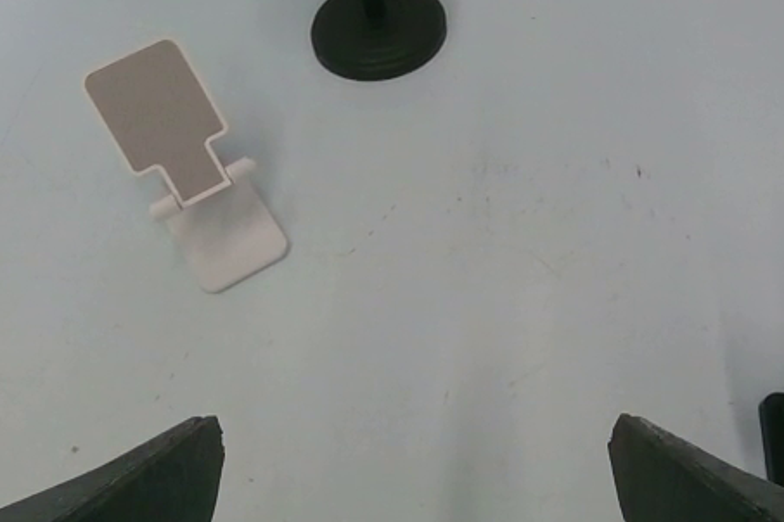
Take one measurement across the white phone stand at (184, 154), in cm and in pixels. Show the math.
Actual span ~ 14.9 cm
Opposite edges: (132, 53), (248, 275)
Span in pixels = sqrt((248 - 132)**2 + (275 - 53)**2) = 250 px
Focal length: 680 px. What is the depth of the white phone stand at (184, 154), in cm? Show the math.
Depth = focal length * actual span / span in pixels = 680 * 14.9 / 250 = 40.5 cm
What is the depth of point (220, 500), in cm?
38.5
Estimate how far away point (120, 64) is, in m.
0.395
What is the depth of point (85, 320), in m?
0.452
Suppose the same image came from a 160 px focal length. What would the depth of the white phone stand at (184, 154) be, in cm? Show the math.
Depth = focal length * actual span / span in pixels = 160 * 14.9 / 250 = 9.5 cm
